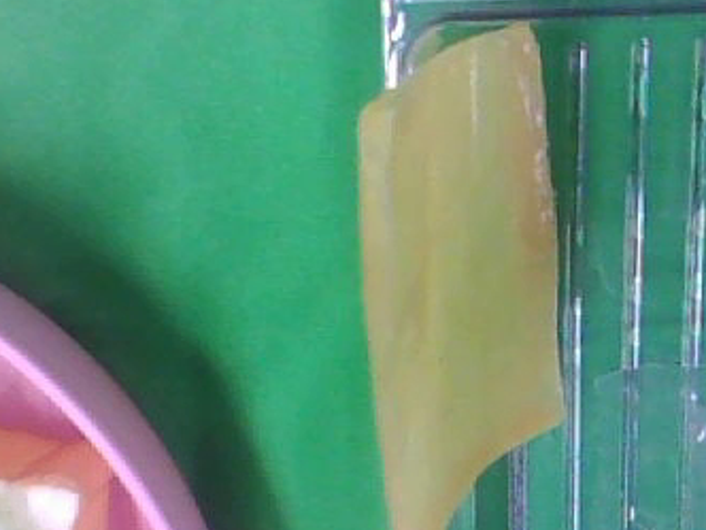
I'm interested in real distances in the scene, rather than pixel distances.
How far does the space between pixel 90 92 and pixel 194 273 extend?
0.045 metres

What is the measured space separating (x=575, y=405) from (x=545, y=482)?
0.018 m

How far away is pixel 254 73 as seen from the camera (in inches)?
8.54

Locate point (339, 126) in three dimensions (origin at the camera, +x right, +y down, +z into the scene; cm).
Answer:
(-0.3, -2.8, 21.6)

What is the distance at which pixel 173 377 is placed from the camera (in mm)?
237

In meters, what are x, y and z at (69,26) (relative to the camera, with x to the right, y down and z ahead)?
(-0.060, -0.050, 0.222)

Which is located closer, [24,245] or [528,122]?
[528,122]

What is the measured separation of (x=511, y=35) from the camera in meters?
0.201

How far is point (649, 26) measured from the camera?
0.203m

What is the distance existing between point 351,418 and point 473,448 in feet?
0.140

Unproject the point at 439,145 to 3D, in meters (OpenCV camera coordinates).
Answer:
(0.014, -0.019, 0.167)

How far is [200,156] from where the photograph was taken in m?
0.224

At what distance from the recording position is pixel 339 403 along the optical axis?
23.1 centimetres

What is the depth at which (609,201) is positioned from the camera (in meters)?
0.212

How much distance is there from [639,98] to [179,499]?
0.121 metres

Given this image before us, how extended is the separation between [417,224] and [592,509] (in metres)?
0.100

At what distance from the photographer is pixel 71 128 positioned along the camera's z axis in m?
0.228

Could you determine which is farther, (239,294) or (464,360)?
(239,294)

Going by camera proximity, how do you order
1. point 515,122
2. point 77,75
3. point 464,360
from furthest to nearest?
point 77,75 > point 515,122 > point 464,360

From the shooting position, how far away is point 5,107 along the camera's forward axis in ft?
0.754

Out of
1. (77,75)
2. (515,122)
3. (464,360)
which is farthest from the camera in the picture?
(77,75)
